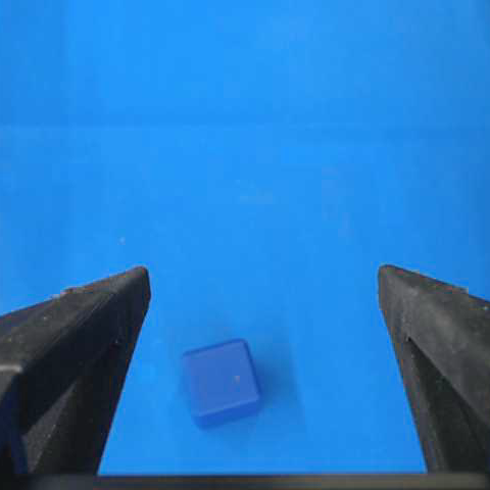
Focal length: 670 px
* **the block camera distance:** 37.7cm.
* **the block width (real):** 4.0cm.
